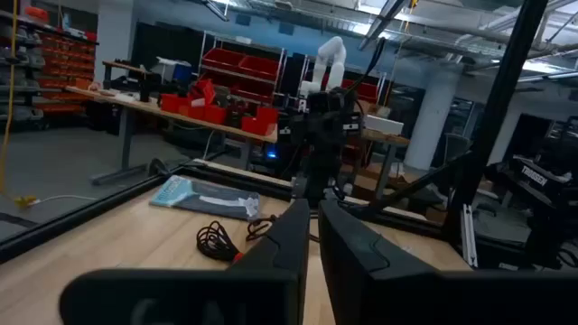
**What depth would a depth sensor at the camera report for the flat blue-and-white packet at (203, 196) (feet)? Leave out the unit.**
2.2

**Depth of pixel (390, 132) from the viewer (feet)? Leave out the unit.**
8.0

**Need depth of pixel (457, 42) from the camera. In feet, please. Leave out the unit.**
15.9

**I'd like the distance from the camera to pixel (127, 181). In feet, please. Leave out the unit.**
9.8

**What's the camera's distance to pixel (232, 84) (feet)? Leave out the unit.**
15.3

